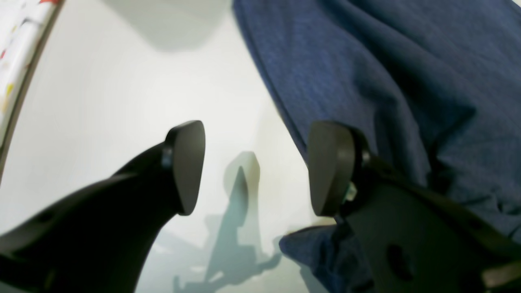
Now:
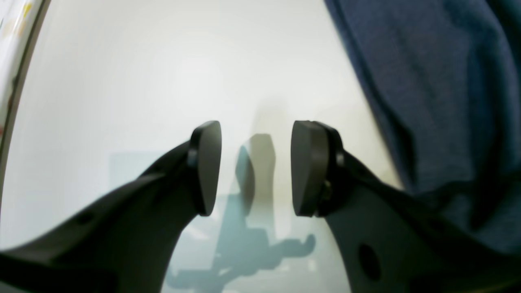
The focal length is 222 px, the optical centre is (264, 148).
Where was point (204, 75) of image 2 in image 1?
hidden
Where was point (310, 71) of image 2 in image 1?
[265, 131]
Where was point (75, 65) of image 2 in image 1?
[59, 125]
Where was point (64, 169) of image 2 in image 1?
hidden
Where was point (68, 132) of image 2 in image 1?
[47, 185]
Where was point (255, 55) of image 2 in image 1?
[219, 117]
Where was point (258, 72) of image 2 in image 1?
[222, 132]
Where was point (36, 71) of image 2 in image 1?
[22, 129]
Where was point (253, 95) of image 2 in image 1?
[217, 151]
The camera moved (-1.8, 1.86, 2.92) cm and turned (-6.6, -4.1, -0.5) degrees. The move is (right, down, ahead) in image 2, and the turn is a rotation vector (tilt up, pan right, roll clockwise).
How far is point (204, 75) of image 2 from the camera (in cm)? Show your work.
Match in image 1: hidden, so can't triangulate
Estimated depth ≈ 15.7 cm
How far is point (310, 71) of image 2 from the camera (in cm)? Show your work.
Match in image 1: (265, 131)
Lens distortion: small
Corrected for the turn = (265, 131) rotated by (6.6, 4.1, 0.5) degrees = (281, 105)
Disparity in y = 105 - 71 = 34 px
Pixels from centre = 105 - 148 = -43 px
Depth = (focal length × move down - pixels from centre × move ahead) / disparity = (222 × 1.86 - (-43) × 2.92) / 34 = (412.92 - (-125.56)) / 34 = 538.48 / 34 = 15.8 cm
